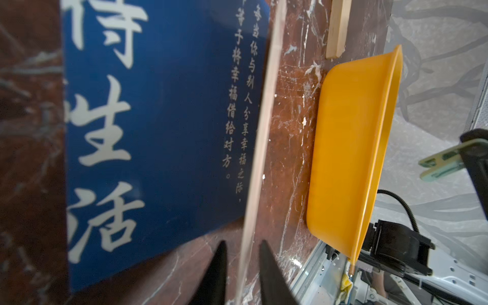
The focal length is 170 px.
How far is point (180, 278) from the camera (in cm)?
10.0
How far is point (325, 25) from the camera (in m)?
0.19
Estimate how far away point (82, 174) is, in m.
0.06
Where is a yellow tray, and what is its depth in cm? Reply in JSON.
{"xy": [361, 84], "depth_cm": 16.6}
